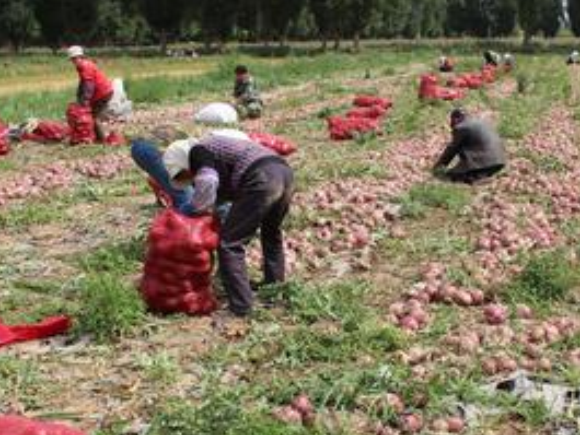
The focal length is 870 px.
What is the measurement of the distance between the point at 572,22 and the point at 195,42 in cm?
2679

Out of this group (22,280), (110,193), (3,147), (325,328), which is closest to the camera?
(325,328)

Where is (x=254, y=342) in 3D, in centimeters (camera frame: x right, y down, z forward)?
(-23, 83, 581)

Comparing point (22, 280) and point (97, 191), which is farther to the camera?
point (97, 191)

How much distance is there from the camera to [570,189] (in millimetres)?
9968

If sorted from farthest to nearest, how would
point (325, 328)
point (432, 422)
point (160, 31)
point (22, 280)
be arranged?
point (160, 31) → point (22, 280) → point (325, 328) → point (432, 422)

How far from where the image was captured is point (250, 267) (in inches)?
303

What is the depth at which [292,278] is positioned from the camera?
7170mm

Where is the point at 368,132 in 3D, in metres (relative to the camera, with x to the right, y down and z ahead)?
(1.37, -1.45, 14.98)

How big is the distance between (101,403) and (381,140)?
9874 millimetres

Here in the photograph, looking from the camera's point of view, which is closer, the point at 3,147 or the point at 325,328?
the point at 325,328

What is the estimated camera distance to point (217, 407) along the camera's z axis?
4316 millimetres

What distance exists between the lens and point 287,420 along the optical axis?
447 centimetres

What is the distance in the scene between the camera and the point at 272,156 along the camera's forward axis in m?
6.63

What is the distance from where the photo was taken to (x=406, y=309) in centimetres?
619

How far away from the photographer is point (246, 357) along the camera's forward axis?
558 centimetres

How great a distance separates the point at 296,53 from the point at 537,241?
42.4m

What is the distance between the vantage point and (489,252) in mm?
7660

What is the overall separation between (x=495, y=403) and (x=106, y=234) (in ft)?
17.3

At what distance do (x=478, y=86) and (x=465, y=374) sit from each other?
19.3 m

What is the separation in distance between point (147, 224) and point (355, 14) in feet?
151

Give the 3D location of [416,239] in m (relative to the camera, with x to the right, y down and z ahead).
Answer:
(1.23, 0.21, 8.36)
